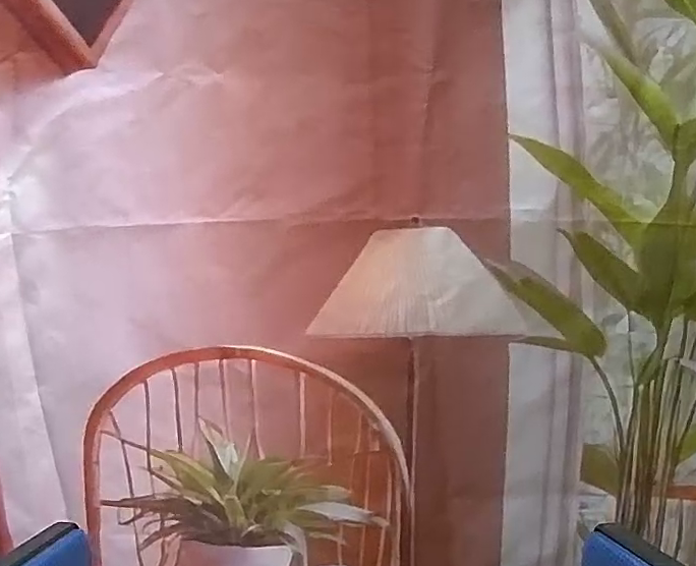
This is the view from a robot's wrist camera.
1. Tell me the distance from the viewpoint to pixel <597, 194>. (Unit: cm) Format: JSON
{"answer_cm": 75.2}
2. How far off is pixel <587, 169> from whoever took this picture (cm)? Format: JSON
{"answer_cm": 75.5}
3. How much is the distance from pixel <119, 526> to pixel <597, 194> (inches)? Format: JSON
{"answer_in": 25.6}
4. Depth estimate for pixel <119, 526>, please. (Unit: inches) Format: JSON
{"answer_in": 33.0}
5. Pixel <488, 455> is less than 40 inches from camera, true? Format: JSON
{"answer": true}
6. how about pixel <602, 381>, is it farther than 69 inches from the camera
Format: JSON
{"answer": false}
